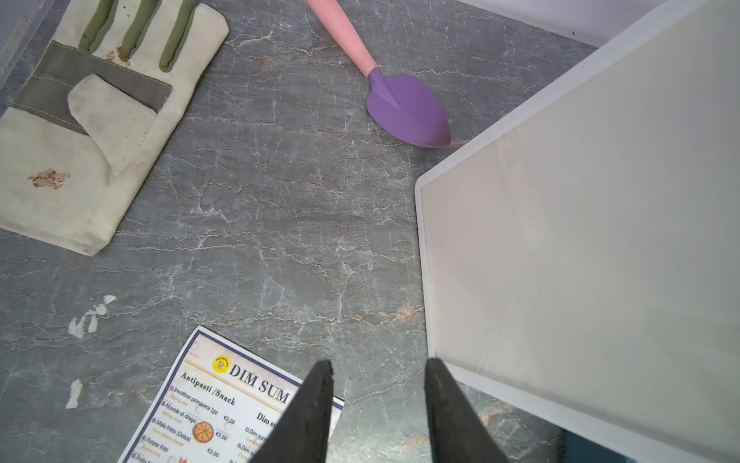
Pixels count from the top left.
Someone told to hand over the right one of the purple trowel at <404, 103> and the glove at <80, 140>, as seen in this photo, gives the purple trowel at <404, 103>. Was that wrong?
[A] yes
[B] no
B
If the purple trowel at <404, 103> is to end up where the glove at <80, 140> is now, must it go right or left in the camera view?
[A] right
[B] left
B
